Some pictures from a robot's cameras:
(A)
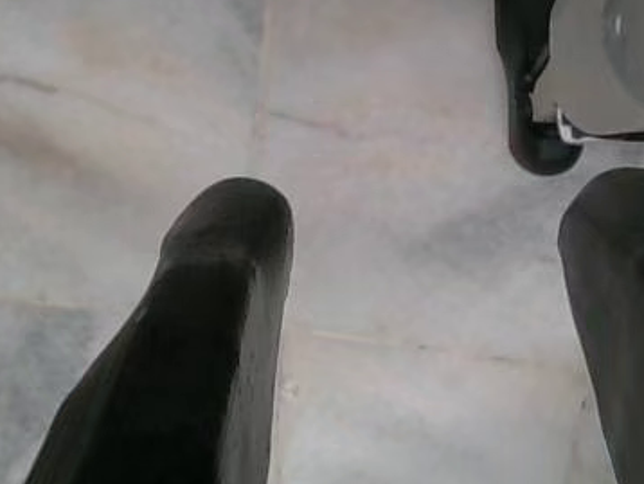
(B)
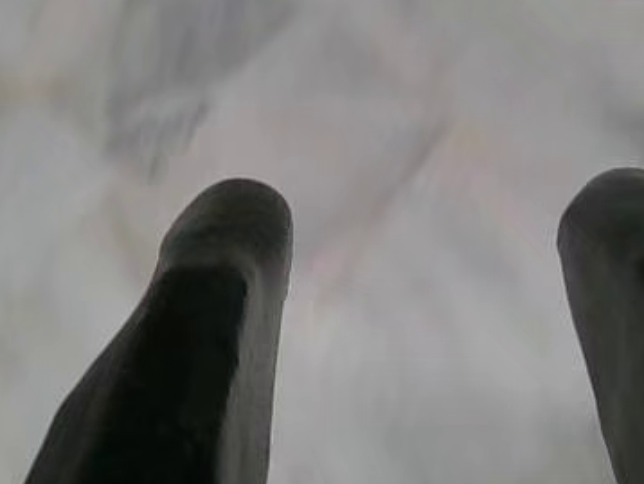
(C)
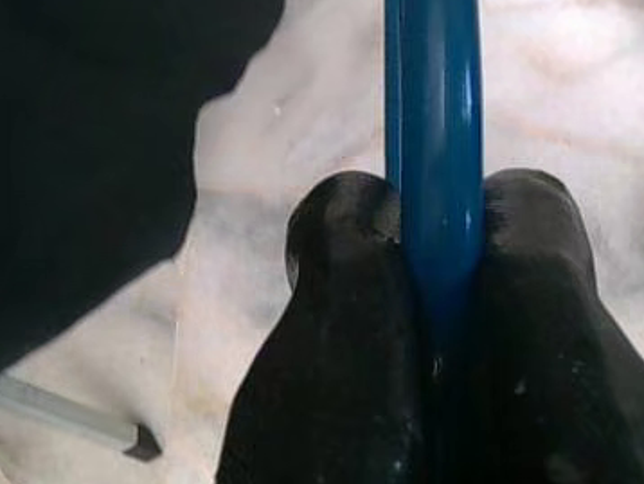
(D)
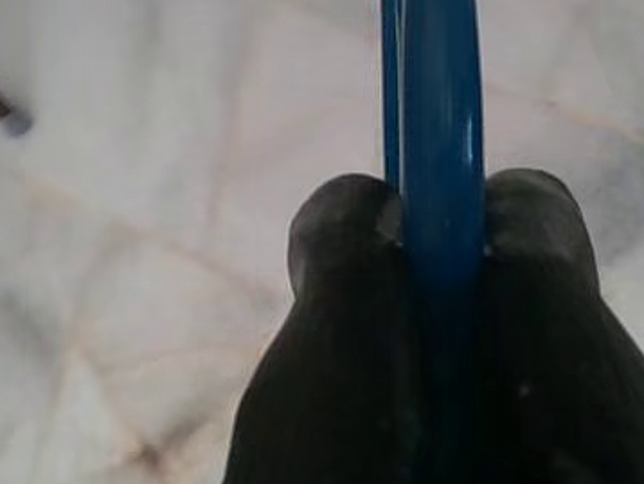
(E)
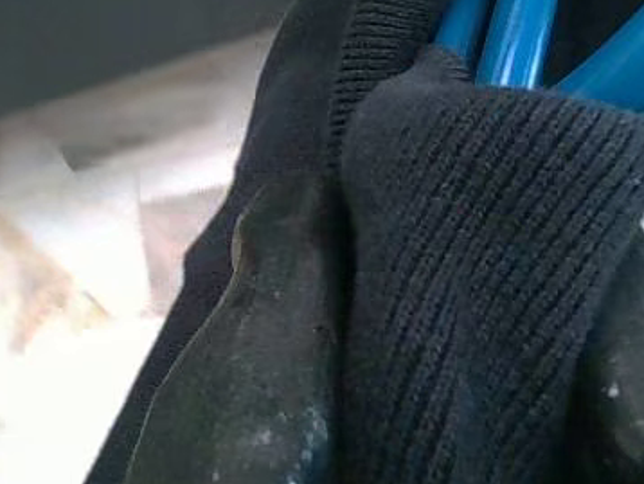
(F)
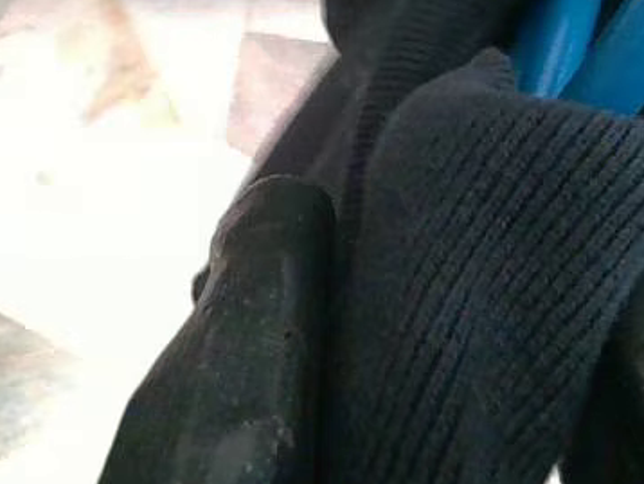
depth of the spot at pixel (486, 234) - 6.0 centimeters
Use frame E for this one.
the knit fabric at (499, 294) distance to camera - 5.8 centimeters
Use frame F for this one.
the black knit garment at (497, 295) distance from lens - 6.0 centimeters
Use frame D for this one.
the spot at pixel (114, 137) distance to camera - 71.3 centimeters
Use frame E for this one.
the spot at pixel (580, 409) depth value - 5.8 centimeters
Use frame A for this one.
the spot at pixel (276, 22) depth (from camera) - 56.8 centimeters
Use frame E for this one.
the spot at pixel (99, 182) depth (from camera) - 104.8 centimeters
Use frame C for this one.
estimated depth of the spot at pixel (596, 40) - 57.2 centimeters
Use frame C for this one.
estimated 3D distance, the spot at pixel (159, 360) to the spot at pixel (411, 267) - 68.1 centimeters
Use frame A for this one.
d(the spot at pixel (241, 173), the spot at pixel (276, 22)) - 13.0 centimeters
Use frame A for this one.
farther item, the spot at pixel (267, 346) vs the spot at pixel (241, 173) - the spot at pixel (241, 173)
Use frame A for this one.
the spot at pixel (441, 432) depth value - 65.2 centimeters
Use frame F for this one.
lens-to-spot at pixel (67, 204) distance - 82.4 centimeters
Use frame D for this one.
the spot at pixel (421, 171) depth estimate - 7.7 centimeters
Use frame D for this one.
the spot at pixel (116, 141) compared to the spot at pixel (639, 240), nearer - the spot at pixel (639, 240)
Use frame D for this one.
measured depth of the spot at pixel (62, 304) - 75.4 centimeters
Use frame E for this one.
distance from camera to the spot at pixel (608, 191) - 5.8 centimeters
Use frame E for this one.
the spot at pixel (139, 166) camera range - 106.7 centimeters
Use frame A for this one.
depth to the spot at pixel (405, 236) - 60.6 centimeters
